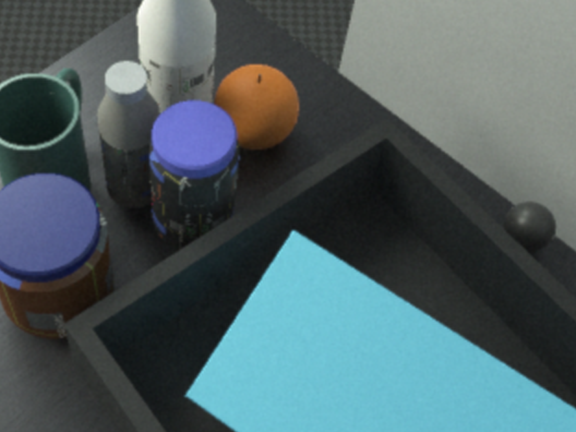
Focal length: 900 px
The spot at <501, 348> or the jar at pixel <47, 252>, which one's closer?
The jar at pixel <47, 252>.
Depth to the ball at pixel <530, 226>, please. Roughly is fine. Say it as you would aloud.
Seven hundred twenty-eight millimetres.
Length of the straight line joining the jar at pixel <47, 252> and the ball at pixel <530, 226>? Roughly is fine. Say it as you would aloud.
Three hundred seventy-seven millimetres.
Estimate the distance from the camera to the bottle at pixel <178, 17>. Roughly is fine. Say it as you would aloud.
Six hundred thirty-nine millimetres.
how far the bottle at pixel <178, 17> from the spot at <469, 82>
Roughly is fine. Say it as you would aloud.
Six hundred sixty-eight millimetres.
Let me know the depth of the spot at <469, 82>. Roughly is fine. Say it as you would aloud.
One thousand two hundred twenty-three millimetres.
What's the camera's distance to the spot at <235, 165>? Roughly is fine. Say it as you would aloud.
Six hundred fifty millimetres.
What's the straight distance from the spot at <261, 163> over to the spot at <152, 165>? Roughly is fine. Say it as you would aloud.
One hundred fifty-one millimetres.
